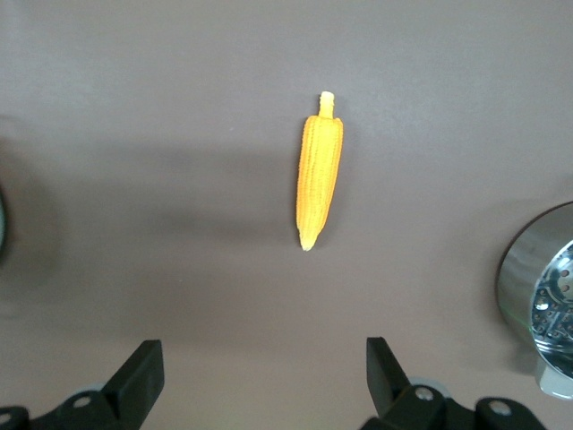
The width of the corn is 5 cm.
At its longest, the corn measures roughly 21 cm.
